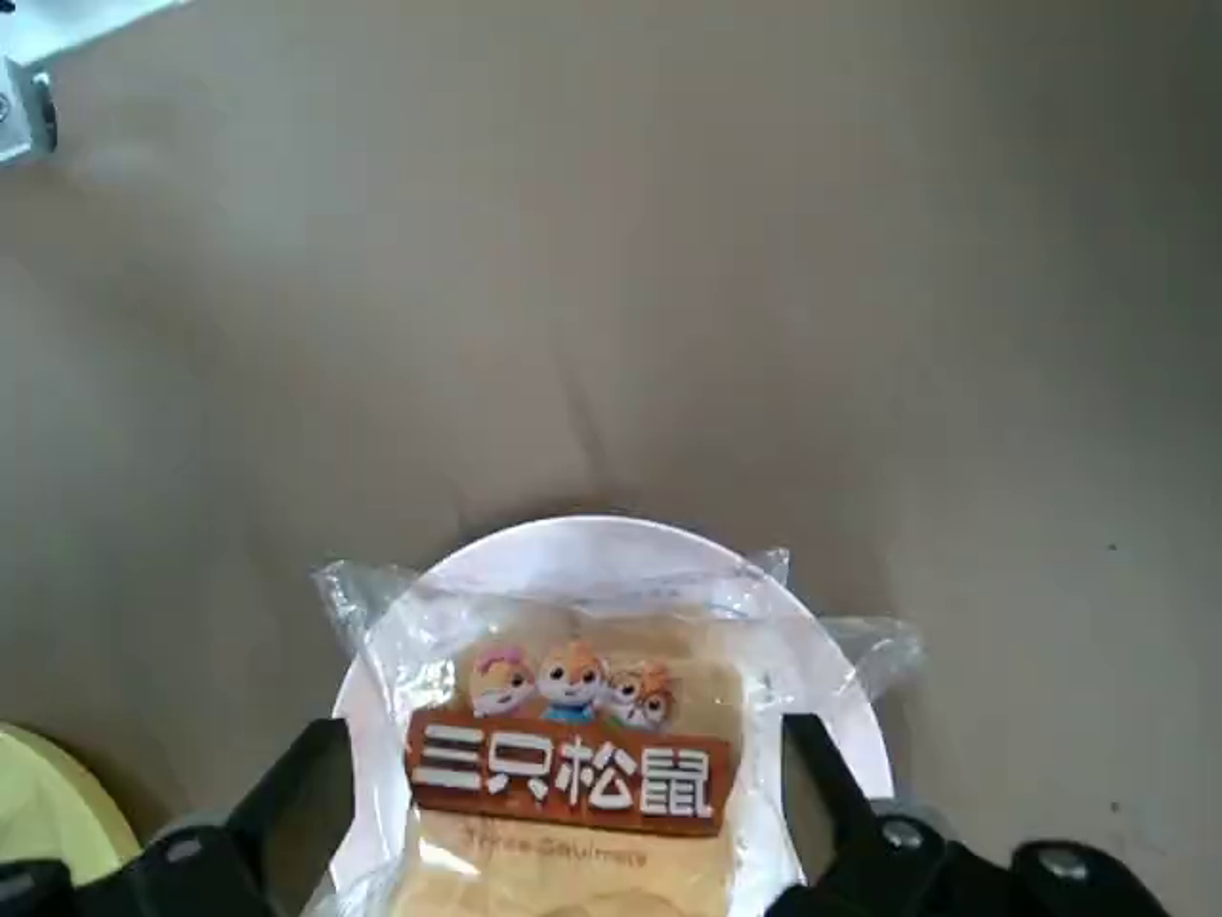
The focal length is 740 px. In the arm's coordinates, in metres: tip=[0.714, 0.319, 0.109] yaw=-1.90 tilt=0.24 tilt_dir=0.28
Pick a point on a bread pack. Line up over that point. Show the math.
Bread pack: pixel (571, 765)
Spot straight below the gripper: (583, 706)
Error right in the picture ≈ -0.002 m
Error up in the picture ≈ -0.012 m
Picture right, in the arm's axes = (cos(yaw), sin(yaw)) = (cos(-1.90), sin(-1.90)) = (-0.323, -0.946)
Picture up, in the arm's axes = (-sin(yaw), cos(yaw)) = (0.946, -0.323)
Move = error right × picture right + error up × picture up = -0.002 × (-0.323, -0.946) + (-0.012) × (0.946, -0.323) = (-0.011, 0.006) m
Goal = tip + move = (0.714, 0.319) + (-0.011, 0.006) = (0.703, 0.325) m
Distance to move = √((-0.011)² + 0.006²) = 0.013 m
Lined up already (within 0.02 m)? 0.013 < 0.02, so yes
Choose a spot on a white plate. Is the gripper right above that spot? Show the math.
White plate: pixel (571, 545)
Spot straight below the gripper: (583, 706)
Error right in the picture ≈ -0.019 m
Error up in the picture ≈ 0.033 m
Picture right, in the arm's axes = (cos(yaw), sin(yaw)) = (cos(-1.90), sin(-1.90)) = (-0.323, -0.946)
Picture up, in the arm's axes = (-sin(yaw), cos(yaw)) = (0.946, -0.323)
Move = error right × picture right + error up × picture up = -0.019 × (-0.323, -0.946) + 0.033 × (0.946, -0.323) = (0.037, 0.007) m
Goal = tip + move = (0.714, 0.319) + (0.037, 0.007) = (0.751, 0.326) m
Distance to move = √(0.037² + 0.007²) = 0.038 m
Lined up (within 0.02 m)? 0.038 ≥ 0.02, so no
